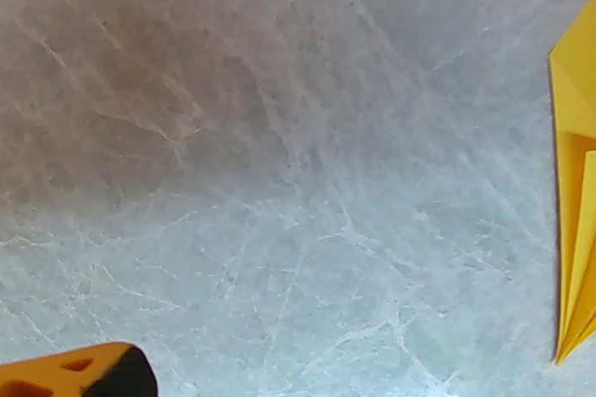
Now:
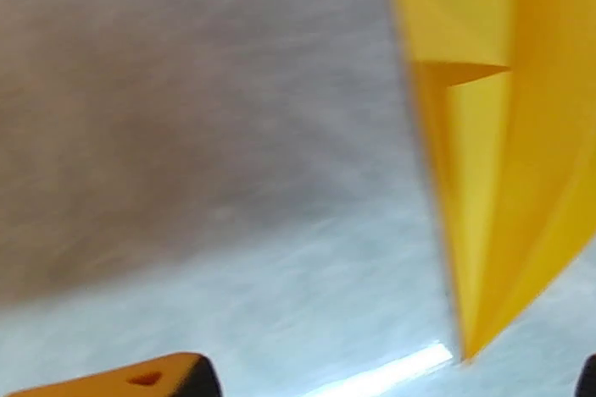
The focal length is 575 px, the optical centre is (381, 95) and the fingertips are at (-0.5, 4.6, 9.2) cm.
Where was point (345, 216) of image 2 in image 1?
[499, 234]
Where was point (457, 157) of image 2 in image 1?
[577, 205]
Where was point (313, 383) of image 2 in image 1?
[455, 358]
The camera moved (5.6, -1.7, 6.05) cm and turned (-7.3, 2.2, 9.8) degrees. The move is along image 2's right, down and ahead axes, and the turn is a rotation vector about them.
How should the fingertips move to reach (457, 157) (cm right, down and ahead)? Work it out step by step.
Same point in image 1: (577, 205)
Lens distortion: too large to triangulate
Estimated depth ≈ 18.3 cm
Right of the camera = (x − centre x) × depth / focal length = (457 − 381) × 18.3 / 575 = 2.4 cm
Down from the camera = (y − centre y) × depth / focal length = (157 − 95) × 18.3 / 575 = 2.0 cm
Offset = (right, down, depth) − fingertips = (2.4, 2.0, 18.3) − (-0.5, 4.6, 9.2) = (2.9, -2.6, 9.1) cm
If I closed now, would that point be between the fingertips? no
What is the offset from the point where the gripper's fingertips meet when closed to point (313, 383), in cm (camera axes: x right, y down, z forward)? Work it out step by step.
Same point in image 1: (455, 358)
Lens distortion: too large to triangulate
Estimated depth ≈ 15.8 cm
Right of the camera ≈ -2.1 cm
Down from the camera ≈ 8.9 cm
Offset = (right, down, depth) − fingertips = (-2.1, 8.9, 15.8) − (-0.5, 4.6, 9.2) = (-1.6, 4.3, 6.6) cm
If I closed now, would that point be between the fingertips? no
